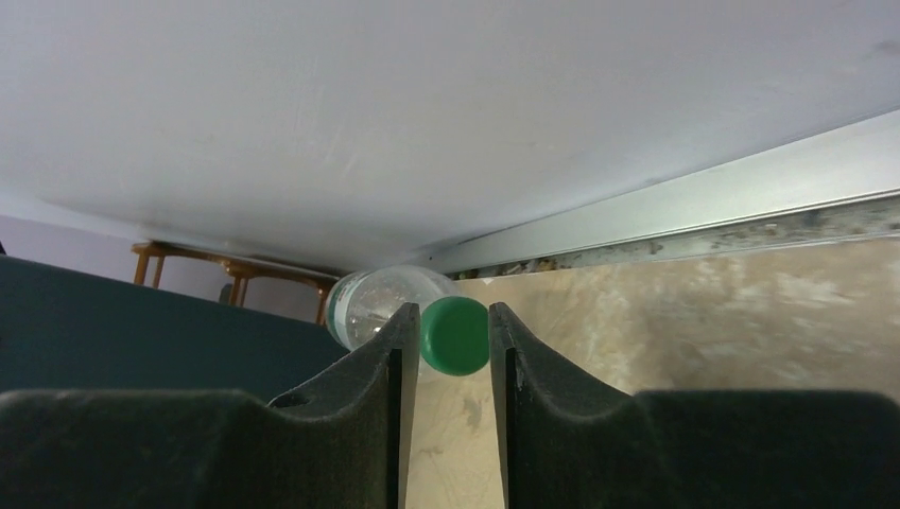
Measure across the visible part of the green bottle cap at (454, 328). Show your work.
Physical size ≈ 3.1 cm
Edge pixels: (454, 296), (454, 374)
Apparent size = 374 - 296 = 78 px
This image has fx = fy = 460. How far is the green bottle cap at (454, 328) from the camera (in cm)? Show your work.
Depth = focal length × physical size / apparent size = 460 × 3.1 / 78 = 18.3 cm
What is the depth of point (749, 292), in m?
0.106
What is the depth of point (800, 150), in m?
0.111
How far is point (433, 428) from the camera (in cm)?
26.5
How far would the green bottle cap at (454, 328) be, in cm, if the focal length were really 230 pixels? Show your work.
Depth = focal length × physical size / apparent size = 230 × 3.1 / 78 = 9.1 cm
